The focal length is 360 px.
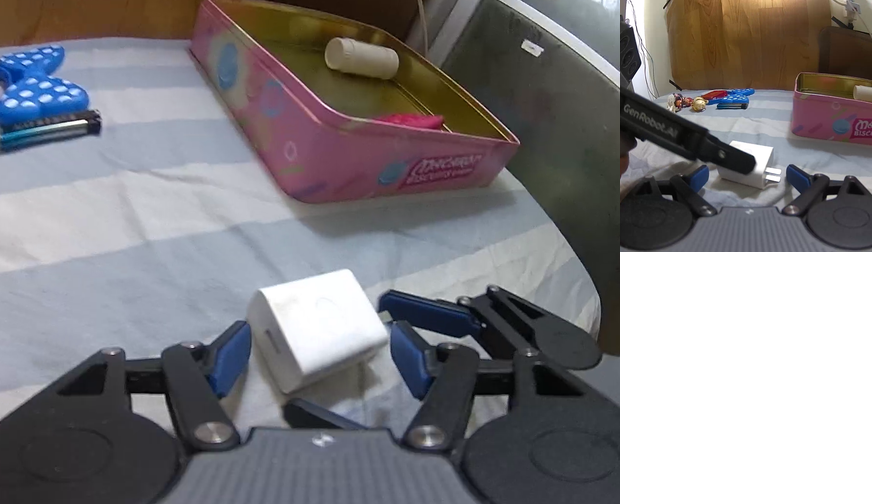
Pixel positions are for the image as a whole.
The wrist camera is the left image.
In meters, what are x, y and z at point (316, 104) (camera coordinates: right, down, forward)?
(0.003, -0.088, 0.204)

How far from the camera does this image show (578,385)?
69mm

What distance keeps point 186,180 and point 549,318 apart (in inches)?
9.17

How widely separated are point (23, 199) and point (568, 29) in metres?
0.707

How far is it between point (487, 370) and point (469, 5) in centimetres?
67.2

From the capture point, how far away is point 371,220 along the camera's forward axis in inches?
10.29

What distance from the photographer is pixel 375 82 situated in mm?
467

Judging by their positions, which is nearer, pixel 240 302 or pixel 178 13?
pixel 240 302

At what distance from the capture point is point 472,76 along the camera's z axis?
55.4 centimetres

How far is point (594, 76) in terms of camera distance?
0.390 meters

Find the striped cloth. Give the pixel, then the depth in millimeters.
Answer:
(109, 232), 173 millimeters

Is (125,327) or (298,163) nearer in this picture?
(125,327)

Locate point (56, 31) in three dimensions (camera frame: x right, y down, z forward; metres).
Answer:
(-0.310, -0.262, 0.298)

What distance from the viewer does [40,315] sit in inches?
5.12

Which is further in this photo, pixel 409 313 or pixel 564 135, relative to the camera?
pixel 564 135

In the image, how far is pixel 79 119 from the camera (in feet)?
0.672

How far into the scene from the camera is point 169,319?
15.7 cm

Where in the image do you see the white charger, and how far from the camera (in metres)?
(320, 328), 0.158 metres

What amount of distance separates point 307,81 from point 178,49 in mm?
159
